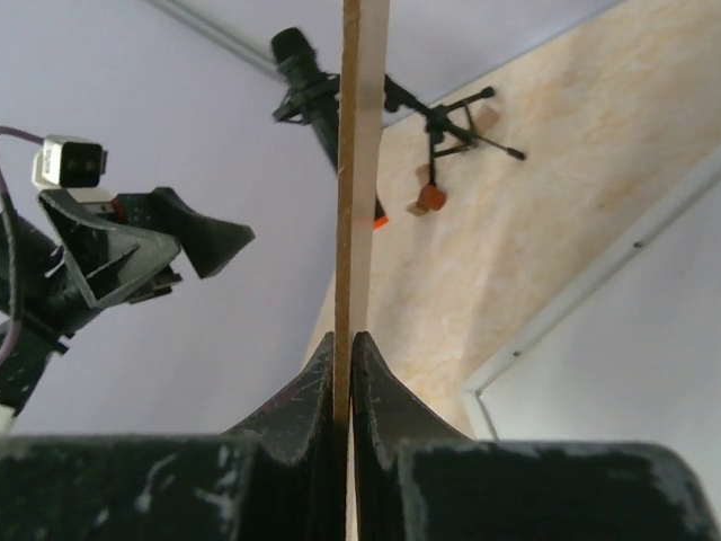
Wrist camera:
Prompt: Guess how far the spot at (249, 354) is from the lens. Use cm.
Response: about 90.3 cm

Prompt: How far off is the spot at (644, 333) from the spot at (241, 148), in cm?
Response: about 74.7 cm

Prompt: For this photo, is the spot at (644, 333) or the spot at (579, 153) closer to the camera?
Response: the spot at (644, 333)

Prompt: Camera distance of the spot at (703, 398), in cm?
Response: about 32.4 cm

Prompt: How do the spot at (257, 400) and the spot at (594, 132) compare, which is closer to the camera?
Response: the spot at (594, 132)

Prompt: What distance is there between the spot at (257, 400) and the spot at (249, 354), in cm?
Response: about 8.9 cm

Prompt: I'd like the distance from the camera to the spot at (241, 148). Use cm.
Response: about 91.0 cm

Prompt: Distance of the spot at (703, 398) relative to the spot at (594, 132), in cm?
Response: about 29.8 cm

